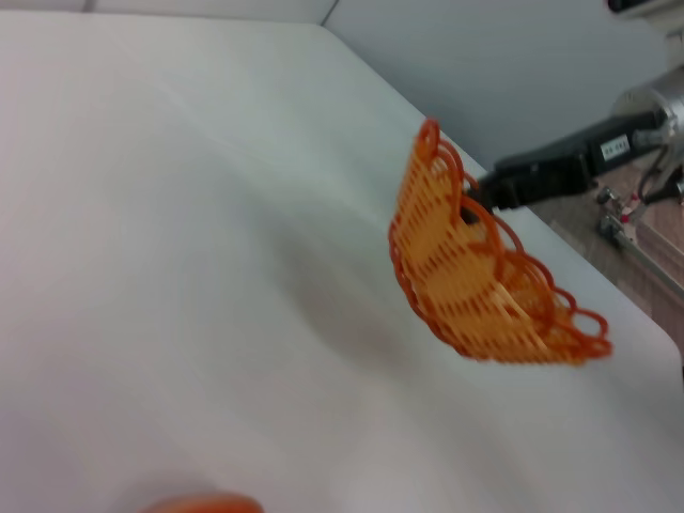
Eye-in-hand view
Quick one: depth of the point at x=592, y=235 in cm? No need to be exact.
Roughly 271cm.
Quick one: depth of the point at x=373, y=119 in cm? No need to be exact.
Roughly 68cm.
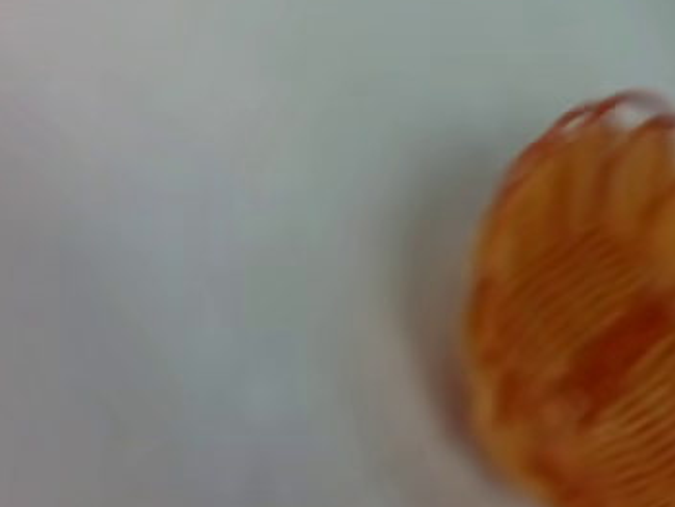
Quick one: depth of the point at x=562, y=4 in cm? No need to be exact.
Roughly 47cm.
Quick one: depth of the point at x=33, y=446 in cm? No need to be exact.
Roughly 27cm.
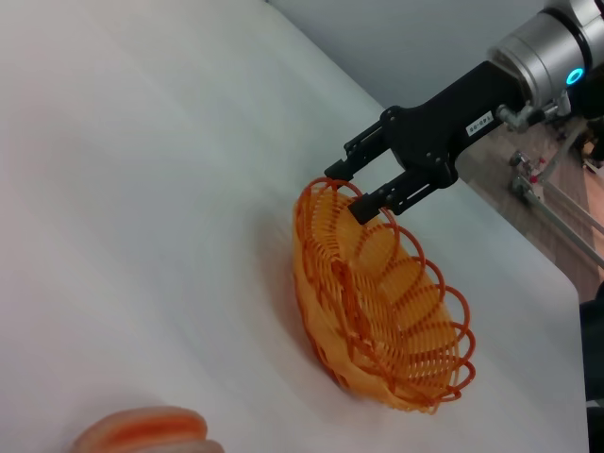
Quick one: depth of the point at x=413, y=253 in cm? No need to be exact.
Roughly 53cm.
Quick one: depth of the point at x=297, y=89 in cm? No need to be exact.
Roughly 64cm.
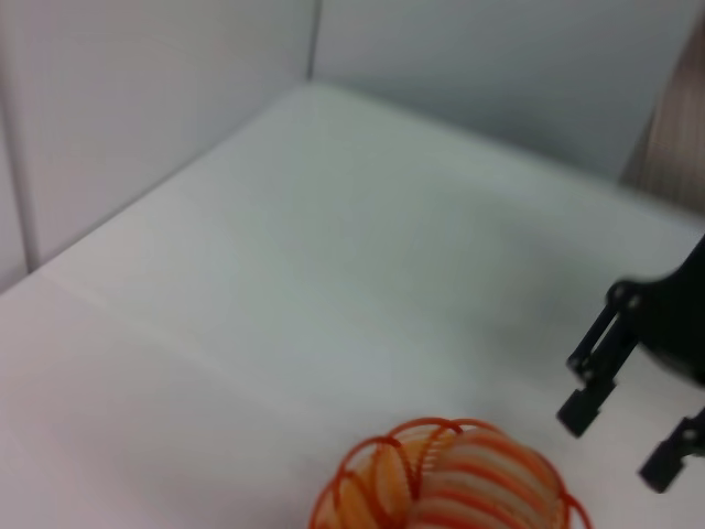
Quick one: depth of the point at x=305, y=191 in cm? No need to be exact.
Roughly 54cm.
Quick one: depth of the point at x=122, y=32 in cm? No need to be exact.
Roughly 43cm.
